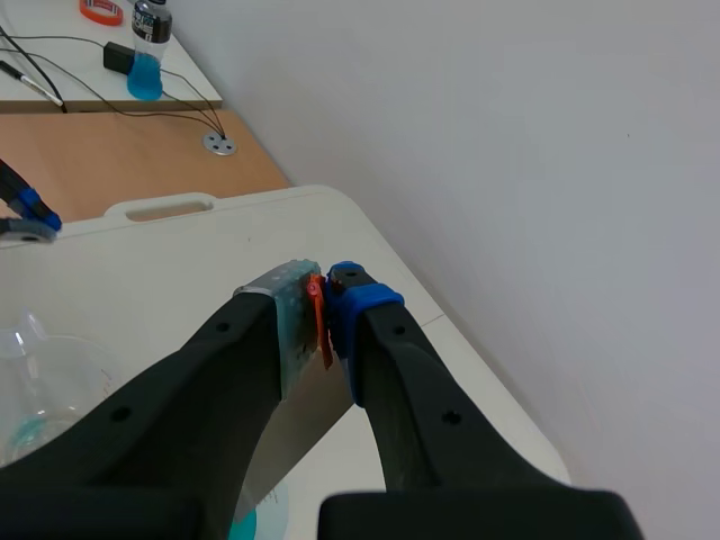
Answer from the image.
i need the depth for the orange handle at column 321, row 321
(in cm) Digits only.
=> 12.5
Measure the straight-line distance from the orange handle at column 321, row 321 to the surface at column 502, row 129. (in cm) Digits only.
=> 58.5
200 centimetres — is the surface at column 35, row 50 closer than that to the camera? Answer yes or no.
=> Yes.
